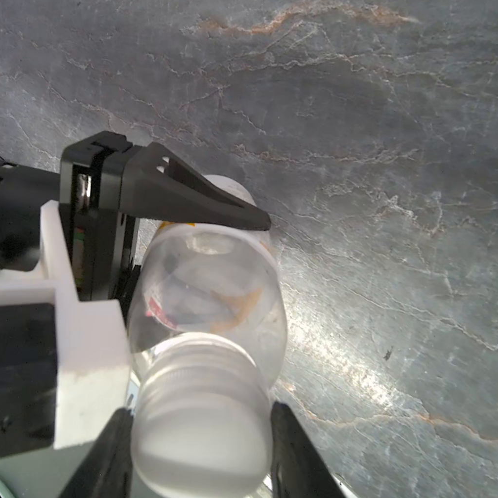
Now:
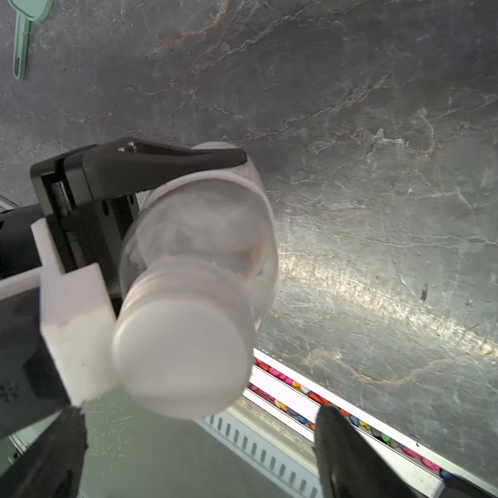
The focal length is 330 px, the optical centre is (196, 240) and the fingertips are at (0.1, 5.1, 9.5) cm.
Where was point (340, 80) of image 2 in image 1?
[373, 136]
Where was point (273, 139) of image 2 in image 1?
[291, 167]
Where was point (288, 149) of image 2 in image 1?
[303, 182]
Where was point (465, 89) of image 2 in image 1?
[479, 189]
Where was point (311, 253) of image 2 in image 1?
[295, 287]
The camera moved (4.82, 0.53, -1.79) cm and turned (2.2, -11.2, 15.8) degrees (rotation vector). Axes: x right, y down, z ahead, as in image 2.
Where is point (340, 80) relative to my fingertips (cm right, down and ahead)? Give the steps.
Same point in image 1: (373, 136)
Lens distortion: small
Without the rotation = (373, 136) rotated by (-2.2, 11.2, -15.8) degrees = (423, 79)
Shift in x = 423 - 340 = 83 px
Pixels from centre = 423 - 196 = 227 px
Depth = (focal length * move right - pixels from centre * move ahead) / shift = (330 * 4.82 - 227 * (-1.79)) / 83 = (1590.6 - (-406.33)) / 83 = 1996.93 / 83 = 24.1 cm
Right of the camera: about 10.5 cm
Down from the camera: about -10.9 cm
From the fingertips = (right, down, depth) - fingertips = (10.5, -10.9, 24.1) - (0.1, 5.1, 9.5) = (10.4, -16.0, 14.6) cm
Between the fingers? no
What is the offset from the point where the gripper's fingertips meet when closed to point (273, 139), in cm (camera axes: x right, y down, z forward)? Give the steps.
Same point in image 1: (291, 167)
Lens distortion: small
Without the rotation = (291, 167) rotated by (-2.2, 11.2, -15.8) degrees = (340, 142)
Shift in x = 340 - 273 = 67 px
Pixels from centre = 340 - 196 = 144 px
Depth = (focal length * move right - pixels from centre * move ahead) / shift = (330 * 4.82 - 144 * (-1.79)) / 67 = (1590.6 - (-257.76)) / 67 = 1848.36 / 67 = 27.6 cm
Right of the camera: about 6.4 cm
Down from the camera: about -7.9 cm
From the fingertips = (right, down, depth) - fingertips = (6.4, -7.9, 27.6) - (0.1, 5.1, 9.5) = (6.3, -13.0, 18.1) cm
Between the fingers? no
